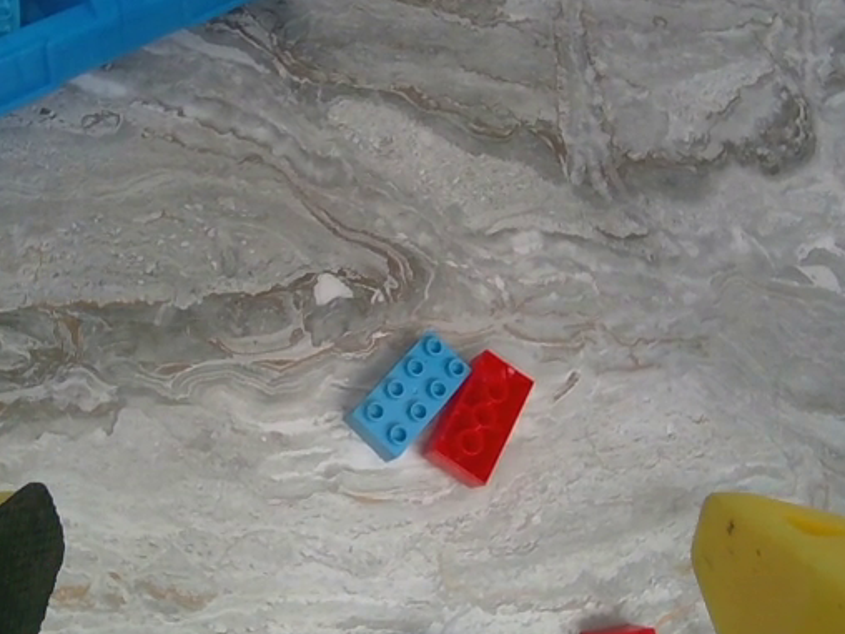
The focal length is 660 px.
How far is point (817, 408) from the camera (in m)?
0.42
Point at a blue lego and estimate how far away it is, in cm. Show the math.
Pixel: (395, 415)
Edge pixels: (367, 442), (453, 351)
Span in the image = √((453 - 367)² + (442 - 351)²) = 125 px
Physical span ≈ 6.6 cm
Depth = focal length · physical span / span in the image = 660 · 6.6 / 125 = 34.8 cm
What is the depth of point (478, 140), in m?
0.43
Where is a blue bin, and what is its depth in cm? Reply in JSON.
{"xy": [88, 15], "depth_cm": 32.4}
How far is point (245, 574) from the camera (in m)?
0.30
